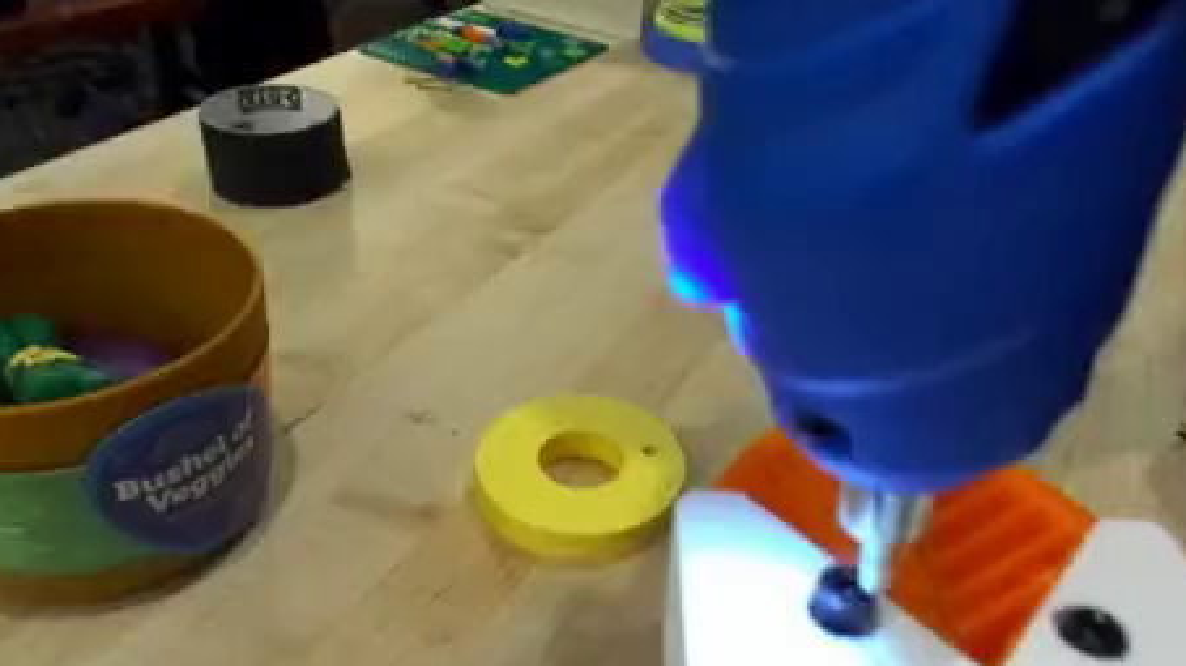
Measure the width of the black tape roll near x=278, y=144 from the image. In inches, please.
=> 3.2 inches
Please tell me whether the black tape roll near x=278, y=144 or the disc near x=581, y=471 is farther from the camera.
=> the black tape roll
